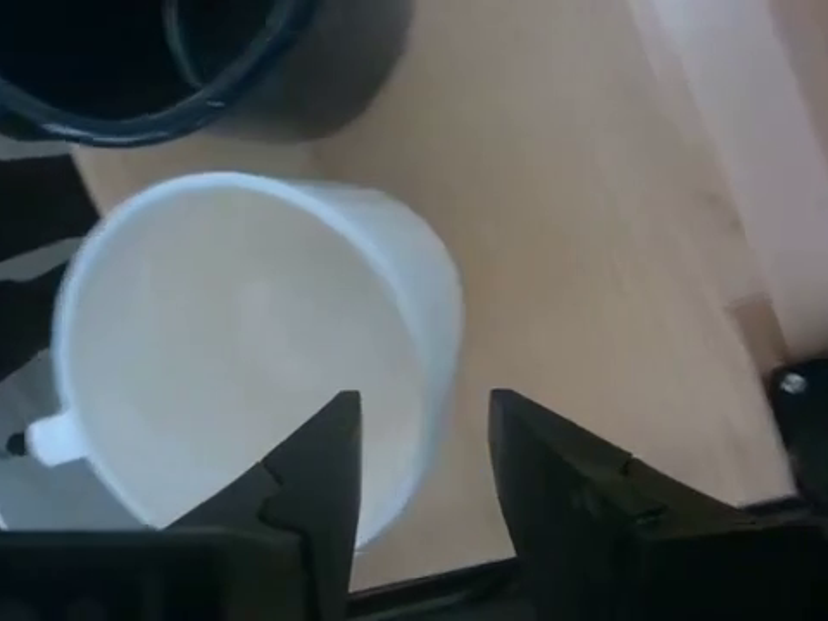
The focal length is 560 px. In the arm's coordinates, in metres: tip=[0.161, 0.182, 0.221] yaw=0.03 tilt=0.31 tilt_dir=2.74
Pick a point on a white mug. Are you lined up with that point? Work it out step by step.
White mug: pixel (250, 347)
Where the gripper would land: (474, 309)
Offset right in the image: about -0.050 m
Offset up in the image: about 0.001 m
Image right, in the arm's axes = (cos(yaw), sin(yaw)) = (cos(0.03), sin(0.03)) = (1.000, 0.030)
Image up, in the arm's axes = (-sin(yaw), cos(yaw)) = (-0.030, 1.000)
Move = offset right * image right + offset up * image up = -0.050 * (1.000, 0.030) + 0.001 * (-0.030, 1.000) = (-0.050, -0.001) m
New position = tip + move = (0.161, 0.182) + (-0.050, -0.001) = (0.111, 0.181) m
Distance to move = sqrt((-0.050)^2 + (-0.001)^2) = 0.050 m
Lined up (within 0.02 m)? 0.050 >= 0.02, so no
